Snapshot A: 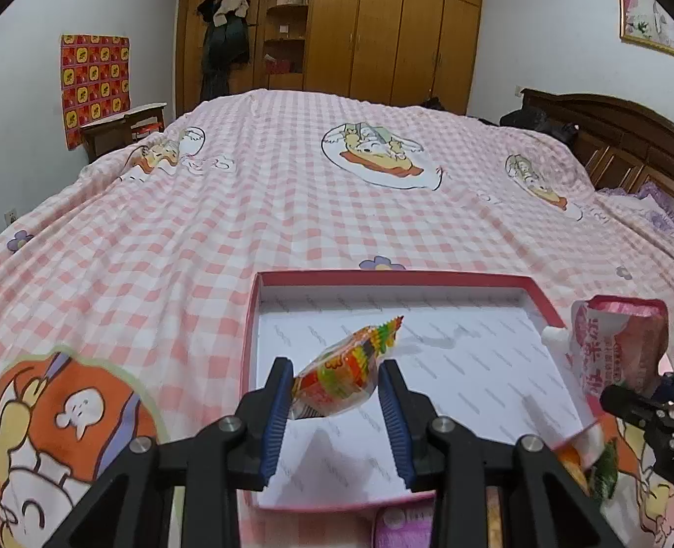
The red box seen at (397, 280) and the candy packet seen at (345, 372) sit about 0.17 m from each other.
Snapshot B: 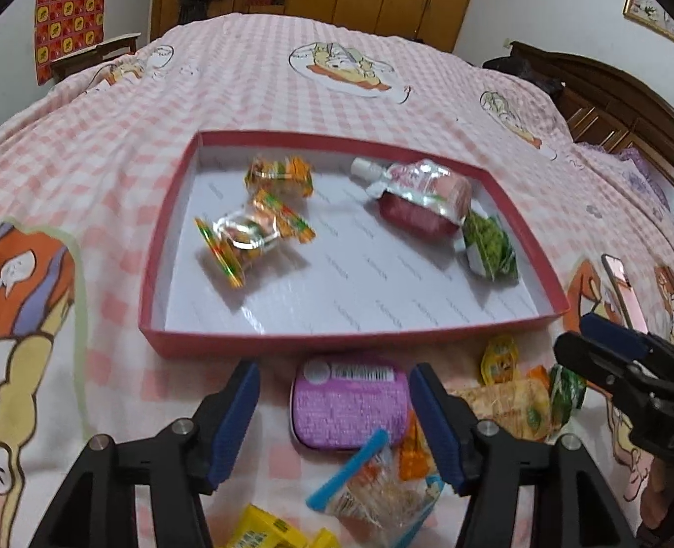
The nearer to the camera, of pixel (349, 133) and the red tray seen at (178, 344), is the red tray seen at (178, 344).
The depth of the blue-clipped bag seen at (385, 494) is 0.10 m.
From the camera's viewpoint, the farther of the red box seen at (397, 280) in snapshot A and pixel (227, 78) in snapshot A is pixel (227, 78) in snapshot A.
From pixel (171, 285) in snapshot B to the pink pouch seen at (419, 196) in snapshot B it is 0.17 m.
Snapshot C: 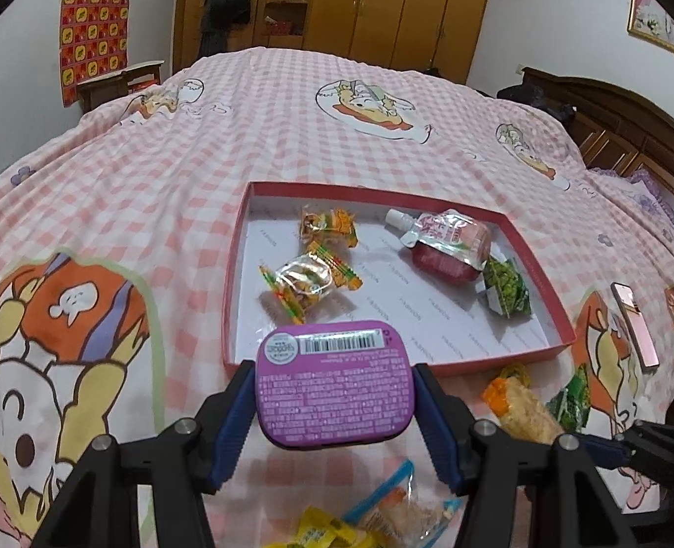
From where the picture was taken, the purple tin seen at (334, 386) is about 0.10 m away.
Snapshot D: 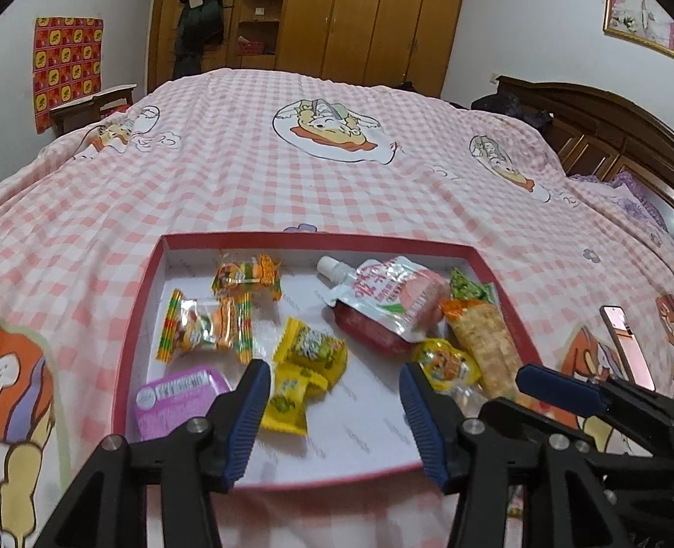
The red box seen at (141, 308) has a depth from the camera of 0.16 m.
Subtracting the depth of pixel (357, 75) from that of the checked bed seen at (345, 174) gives -1.86 m.
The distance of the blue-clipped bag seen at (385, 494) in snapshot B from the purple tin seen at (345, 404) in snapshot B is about 0.05 m.
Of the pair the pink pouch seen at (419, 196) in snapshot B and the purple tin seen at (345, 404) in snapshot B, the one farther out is the pink pouch.
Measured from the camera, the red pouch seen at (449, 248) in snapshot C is 0.23 m away.
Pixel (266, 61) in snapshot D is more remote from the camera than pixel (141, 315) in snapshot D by 2.08 m.
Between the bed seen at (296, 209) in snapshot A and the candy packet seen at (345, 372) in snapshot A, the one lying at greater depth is the bed.
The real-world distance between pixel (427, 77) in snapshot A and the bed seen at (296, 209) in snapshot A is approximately 2.78 m.
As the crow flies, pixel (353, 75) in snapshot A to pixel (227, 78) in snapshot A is 1.35 m.
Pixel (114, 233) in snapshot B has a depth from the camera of 0.15 m.
